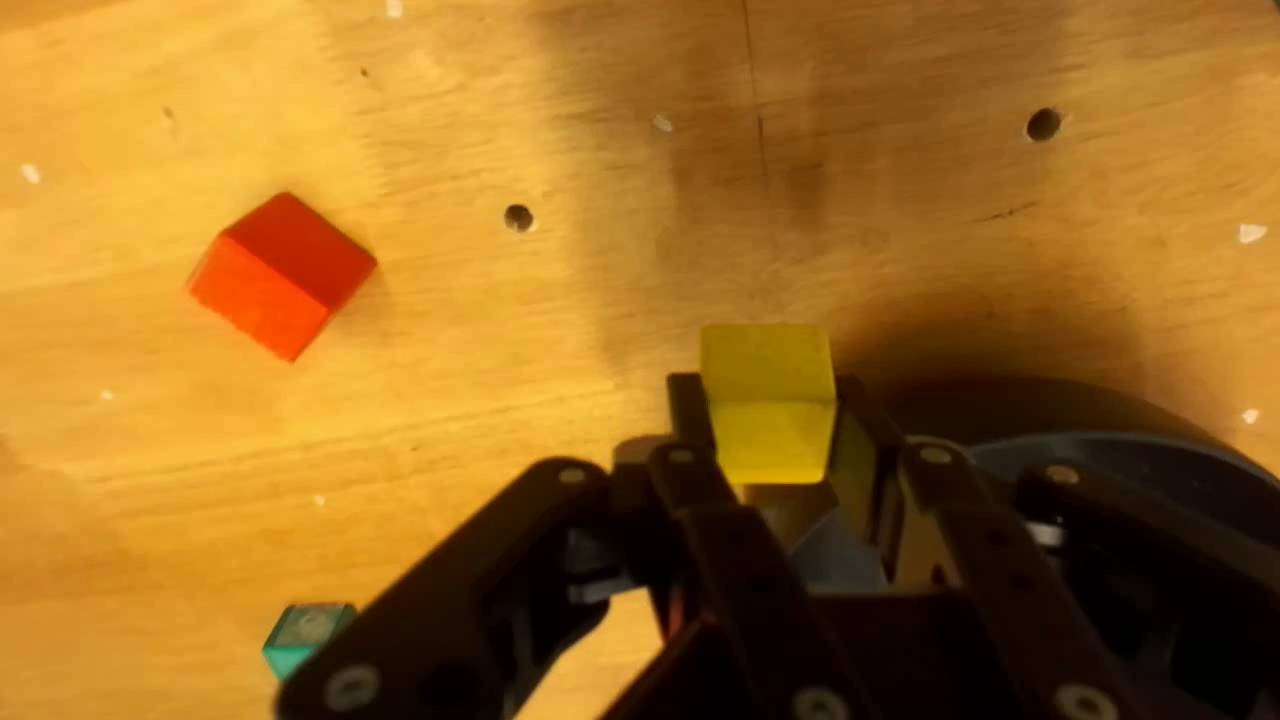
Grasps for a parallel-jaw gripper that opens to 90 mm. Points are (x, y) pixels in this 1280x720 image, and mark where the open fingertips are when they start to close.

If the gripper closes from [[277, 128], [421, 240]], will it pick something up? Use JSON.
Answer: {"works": false, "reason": "misses"}

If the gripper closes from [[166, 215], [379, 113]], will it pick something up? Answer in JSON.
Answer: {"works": false, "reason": "slips"}

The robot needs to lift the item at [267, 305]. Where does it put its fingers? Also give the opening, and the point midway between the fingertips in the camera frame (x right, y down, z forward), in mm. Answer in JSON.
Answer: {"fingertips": [[231, 211], [371, 308]], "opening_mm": 51, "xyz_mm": [-111, -34, 241]}

